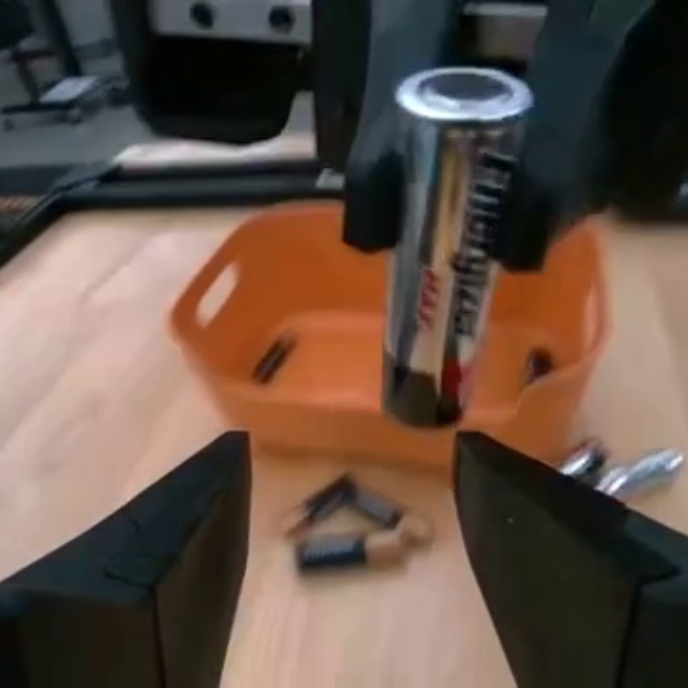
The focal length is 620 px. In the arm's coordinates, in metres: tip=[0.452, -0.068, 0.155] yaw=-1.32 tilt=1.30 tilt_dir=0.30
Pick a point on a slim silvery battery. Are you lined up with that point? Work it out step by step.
Slim silvery battery: pixel (463, 104)
Going straight down, the gripper lands: below the picture
Gap right in the picture ≈ 0.016 m
Gap up in the picture ≈ -0.005 m, ignoring height (the point only appears above the landing spot because of the viewpoint)
Picture right, in the arm's axes = (cos(yaw), sin(yaw)) = (cos(-1.32), sin(-1.32)) = (0.248, -0.969)
Picture up, in the arm's axes = (-sin(yaw), cos(yaw)) = (0.969, 0.248)
Move = gap right * picture right + gap up * picture up = 0.016 * (0.248, -0.969) + (-0.005) * (0.969, 0.248) = (-0.001, -0.017) m
Target = tip + move = (0.452, -0.068) + (-0.001, -0.017) = (0.451, -0.085) m
Distance to move = sqrt((-0.001)^2 + (-0.017)^2) = 0.017 m
Lined up (within 0.02 m)? 0.017 < 0.02, so yes
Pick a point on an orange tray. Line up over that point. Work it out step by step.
Orange tray: pixel (310, 295)
Going straight down, the gripper lands: below the picture
Gap right in the picture ≈ -0.030 m
Gap up in the picture ≈ 0.266 m
Picture right, in the arm's axes = (cos(yaw), sin(yaw)) = (cos(-1.32), sin(-1.32)) = (0.248, -0.969)
Picture up, in the arm's axes = (-sin(yaw), cos(yaw)) = (0.969, 0.248)
Move = gap right * picture right + gap up * picture up = -0.030 * (0.248, -0.969) + 0.266 * (0.969, 0.248) = (0.250, 0.095) m
Target = tip + move = (0.452, -0.068) + (0.250, 0.095) = (0.702, 0.027) m
Distance to move = sqrt(0.250^2 + 0.095^2) = 0.267 m
Lined up before moving (within 0.02 m)? 0.267 >= 0.02, so no
